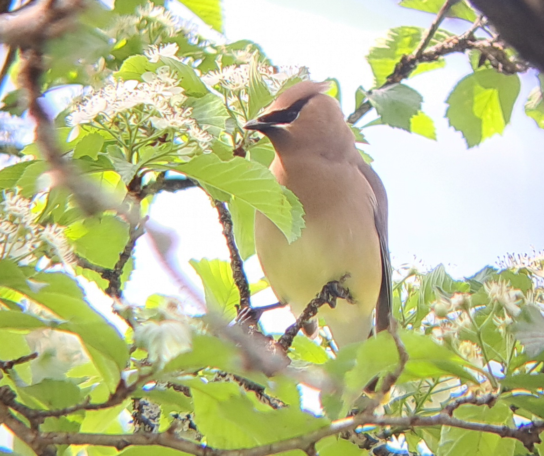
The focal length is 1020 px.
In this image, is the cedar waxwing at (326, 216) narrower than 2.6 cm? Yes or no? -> no
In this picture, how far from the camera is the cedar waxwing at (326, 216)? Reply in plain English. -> 47.0 cm from the camera.
